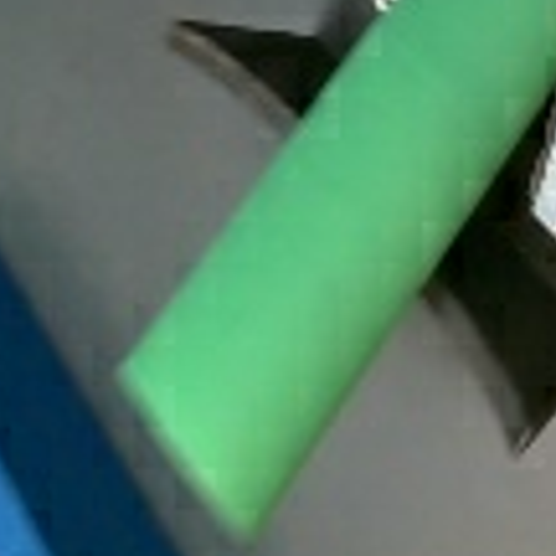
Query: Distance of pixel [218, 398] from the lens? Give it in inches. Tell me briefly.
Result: About 6.7in from the camera.
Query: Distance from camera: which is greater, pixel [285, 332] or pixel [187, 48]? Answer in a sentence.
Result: My answer is pixel [187, 48].
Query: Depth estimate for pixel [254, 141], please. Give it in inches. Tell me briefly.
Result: 11.6in, roughly.
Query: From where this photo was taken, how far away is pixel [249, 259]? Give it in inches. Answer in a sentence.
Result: The depth is 6.9in.
